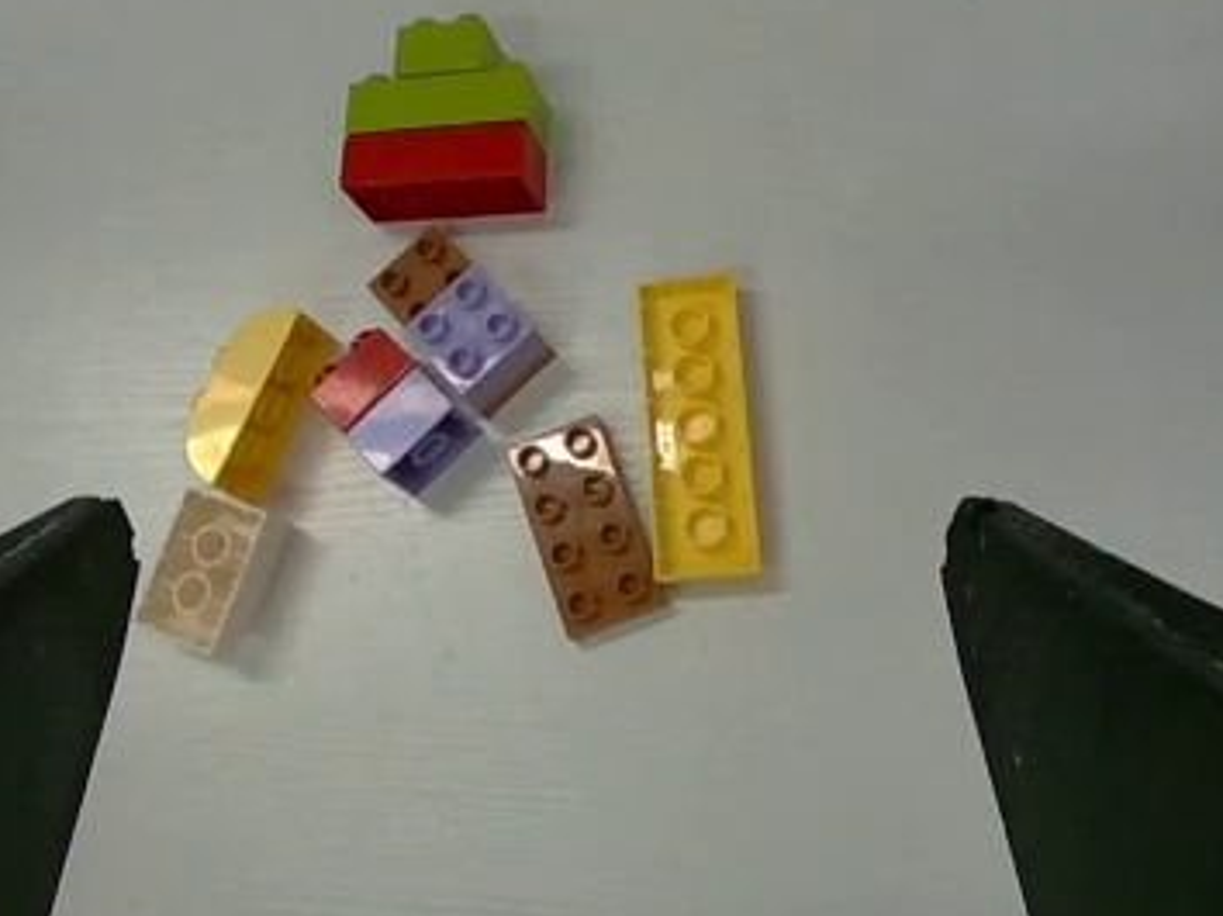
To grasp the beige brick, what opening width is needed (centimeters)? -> I'd say 3.5 cm.
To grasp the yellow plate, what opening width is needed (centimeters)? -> I'd say 3.1 cm.
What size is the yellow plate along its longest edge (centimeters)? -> That's around 9.6 cm.
